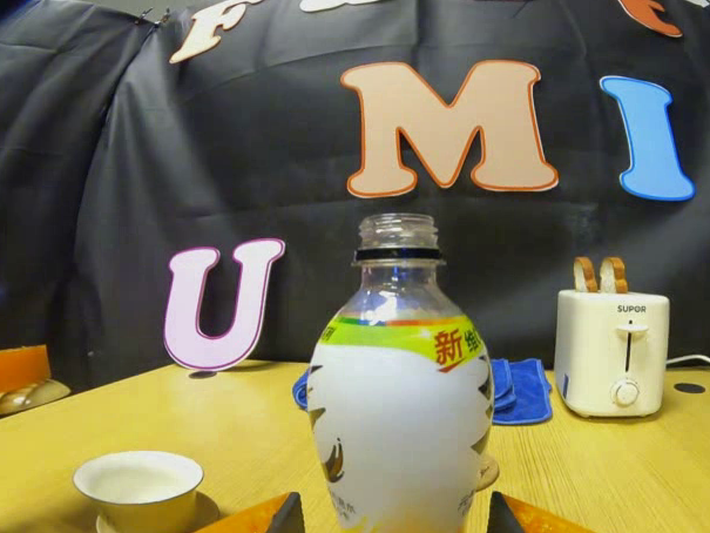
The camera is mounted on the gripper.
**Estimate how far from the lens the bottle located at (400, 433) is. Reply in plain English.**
From where the picture was taken, the bottle located at (400, 433) is about 89 millimeters away.

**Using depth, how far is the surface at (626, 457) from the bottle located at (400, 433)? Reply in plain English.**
The distance of the surface at (626, 457) from the bottle located at (400, 433) is about 307 millimeters.

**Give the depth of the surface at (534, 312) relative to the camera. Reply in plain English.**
The surface at (534, 312) has a depth from the camera of 571 millimeters.

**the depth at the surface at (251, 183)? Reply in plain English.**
The surface at (251, 183) sits 737 millimeters from the camera.

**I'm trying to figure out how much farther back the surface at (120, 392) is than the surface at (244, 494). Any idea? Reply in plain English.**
With the surface at (244, 494) set to zero depth, the surface at (120, 392) sits at 313 millimeters.

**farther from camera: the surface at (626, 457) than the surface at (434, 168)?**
No

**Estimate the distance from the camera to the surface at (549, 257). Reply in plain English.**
The camera is separated from the surface at (549, 257) by 563 millimeters.

